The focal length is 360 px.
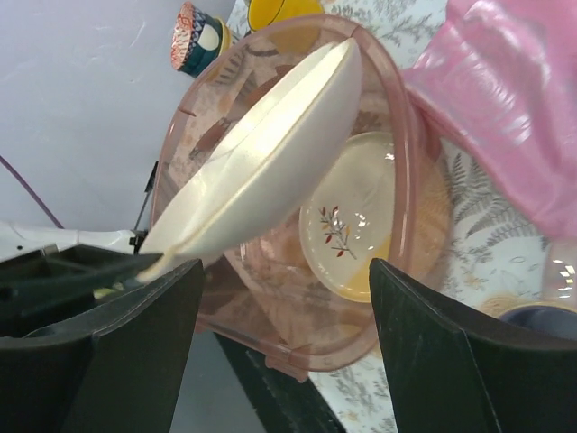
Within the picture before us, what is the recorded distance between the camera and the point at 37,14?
0.616 meters

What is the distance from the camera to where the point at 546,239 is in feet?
1.029

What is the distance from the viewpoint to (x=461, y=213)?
0.369m

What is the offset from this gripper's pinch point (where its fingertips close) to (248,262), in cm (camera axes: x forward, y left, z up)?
(45.5, 6.7, -5.3)

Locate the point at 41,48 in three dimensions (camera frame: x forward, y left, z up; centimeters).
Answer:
(64.4, 45.5, 31.7)

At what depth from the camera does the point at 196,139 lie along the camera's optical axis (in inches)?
22.17

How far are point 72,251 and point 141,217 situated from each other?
0.757 m

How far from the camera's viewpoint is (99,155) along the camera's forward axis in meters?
0.813

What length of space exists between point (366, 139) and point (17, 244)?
50.8 centimetres

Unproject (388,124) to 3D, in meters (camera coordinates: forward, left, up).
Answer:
(0.441, -0.124, 0.119)

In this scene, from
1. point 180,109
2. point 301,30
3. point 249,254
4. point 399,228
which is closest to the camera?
point 399,228

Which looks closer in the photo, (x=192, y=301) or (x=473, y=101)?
(x=192, y=301)

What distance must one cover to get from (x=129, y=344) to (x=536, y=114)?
37.0cm

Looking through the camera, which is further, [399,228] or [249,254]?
[249,254]

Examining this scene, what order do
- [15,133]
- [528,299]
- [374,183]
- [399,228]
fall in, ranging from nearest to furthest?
1. [399,228]
2. [528,299]
3. [374,183]
4. [15,133]

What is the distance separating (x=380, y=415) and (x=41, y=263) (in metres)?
0.378

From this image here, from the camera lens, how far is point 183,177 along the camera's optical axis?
1.891 ft

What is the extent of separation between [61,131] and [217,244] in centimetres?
72.8

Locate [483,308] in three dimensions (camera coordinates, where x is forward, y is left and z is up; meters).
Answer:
(0.344, -0.191, -0.087)

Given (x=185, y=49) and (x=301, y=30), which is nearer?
(x=301, y=30)

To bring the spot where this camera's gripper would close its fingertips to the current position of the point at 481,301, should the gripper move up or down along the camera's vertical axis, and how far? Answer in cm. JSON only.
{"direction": "down", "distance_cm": 6.1}

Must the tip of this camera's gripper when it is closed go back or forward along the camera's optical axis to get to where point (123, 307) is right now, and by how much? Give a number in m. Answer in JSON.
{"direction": "back", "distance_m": 0.058}

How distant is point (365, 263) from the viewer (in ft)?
1.414

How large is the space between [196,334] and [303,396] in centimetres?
29.1

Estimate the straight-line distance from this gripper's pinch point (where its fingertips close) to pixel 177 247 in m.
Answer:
0.086

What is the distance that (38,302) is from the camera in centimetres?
19.0

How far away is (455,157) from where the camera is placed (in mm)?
378
